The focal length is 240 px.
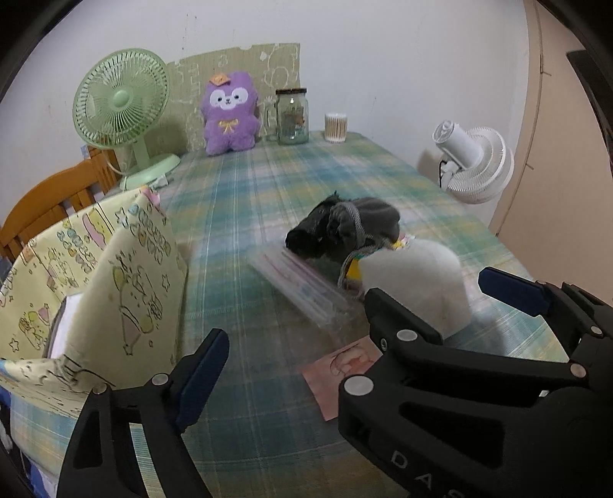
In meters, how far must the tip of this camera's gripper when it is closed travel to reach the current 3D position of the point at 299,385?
0.04

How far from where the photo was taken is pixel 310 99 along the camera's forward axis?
0.53 metres

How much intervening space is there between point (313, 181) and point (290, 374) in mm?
287

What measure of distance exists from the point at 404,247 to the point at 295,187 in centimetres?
22.6

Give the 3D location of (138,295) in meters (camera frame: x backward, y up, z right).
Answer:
(-0.110, -0.016, -0.099)

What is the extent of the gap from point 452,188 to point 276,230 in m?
0.65

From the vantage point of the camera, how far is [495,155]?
471mm

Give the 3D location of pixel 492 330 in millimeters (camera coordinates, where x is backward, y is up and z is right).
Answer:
(-157, -55, 164)

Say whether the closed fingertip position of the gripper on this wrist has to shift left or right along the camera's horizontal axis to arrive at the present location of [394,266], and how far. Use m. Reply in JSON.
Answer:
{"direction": "right", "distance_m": 0.053}

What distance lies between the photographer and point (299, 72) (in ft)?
1.52

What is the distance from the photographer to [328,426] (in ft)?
0.39

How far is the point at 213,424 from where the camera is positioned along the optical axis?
118mm

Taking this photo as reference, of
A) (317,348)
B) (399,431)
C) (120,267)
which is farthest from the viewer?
(317,348)

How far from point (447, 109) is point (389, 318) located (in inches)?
35.34

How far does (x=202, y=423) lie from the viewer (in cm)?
11.7

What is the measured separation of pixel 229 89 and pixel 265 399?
59.7 centimetres

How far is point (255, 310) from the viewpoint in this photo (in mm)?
183

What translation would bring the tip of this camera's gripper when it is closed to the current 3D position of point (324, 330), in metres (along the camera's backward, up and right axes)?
(-0.040, -0.011, 0.011)

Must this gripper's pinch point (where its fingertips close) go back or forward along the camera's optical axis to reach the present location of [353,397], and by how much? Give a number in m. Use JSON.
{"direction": "back", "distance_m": 0.078}

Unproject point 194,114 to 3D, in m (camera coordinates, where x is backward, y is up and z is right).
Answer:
(-0.473, 0.409, -0.305)

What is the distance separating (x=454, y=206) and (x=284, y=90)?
1.375ft

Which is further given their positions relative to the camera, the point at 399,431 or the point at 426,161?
the point at 426,161

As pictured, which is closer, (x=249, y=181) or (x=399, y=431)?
(x=399, y=431)

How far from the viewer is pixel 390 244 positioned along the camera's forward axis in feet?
0.60

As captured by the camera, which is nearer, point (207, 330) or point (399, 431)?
point (399, 431)

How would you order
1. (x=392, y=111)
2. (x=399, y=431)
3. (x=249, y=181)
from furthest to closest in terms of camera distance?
1. (x=392, y=111)
2. (x=249, y=181)
3. (x=399, y=431)

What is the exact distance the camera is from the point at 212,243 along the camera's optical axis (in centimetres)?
24.4
